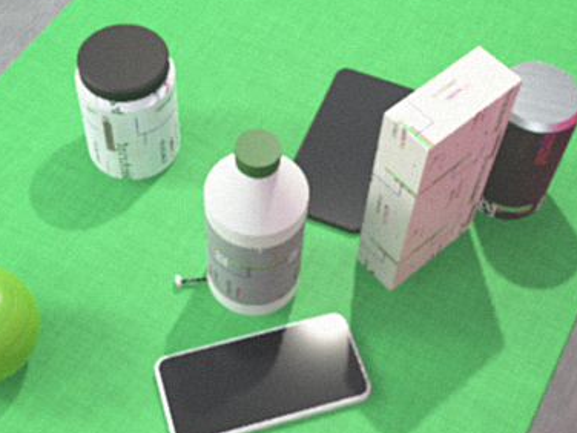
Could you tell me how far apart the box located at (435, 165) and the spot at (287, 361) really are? 18.3 cm.
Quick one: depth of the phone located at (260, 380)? 71.5 cm.
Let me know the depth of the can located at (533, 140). 71.7 cm.
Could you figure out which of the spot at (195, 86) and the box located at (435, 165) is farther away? The spot at (195, 86).
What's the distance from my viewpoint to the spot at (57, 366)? 72.3 cm.
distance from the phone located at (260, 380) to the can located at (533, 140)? 25.7 cm.
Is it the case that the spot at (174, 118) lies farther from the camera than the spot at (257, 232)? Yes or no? Yes.
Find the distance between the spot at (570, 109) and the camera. 71.5 cm.
